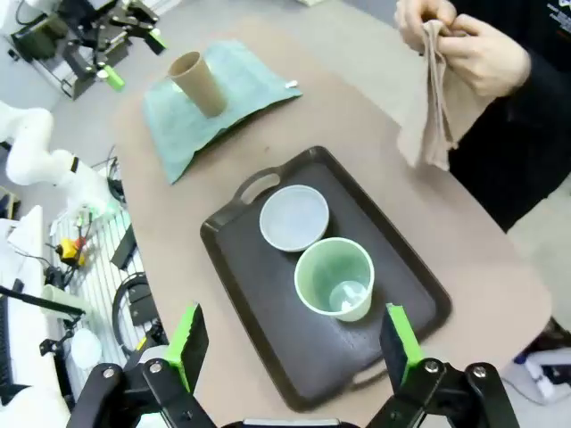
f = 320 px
Input: Looking at this photo, is the spot at (x=157, y=285) farther from the camera than the spot at (x=380, y=209)?
Output: Yes.
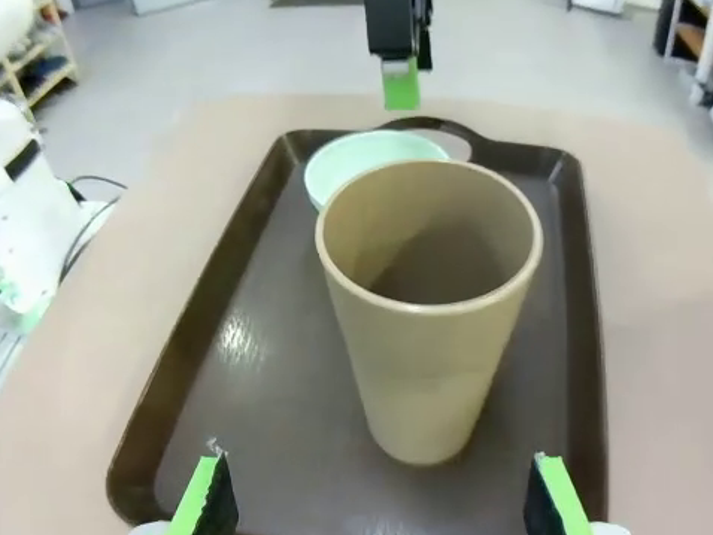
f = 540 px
Input: Looking at this photo, is the spot at (x=534, y=324) farther from the camera than the spot at (x=671, y=230)?
Output: No.
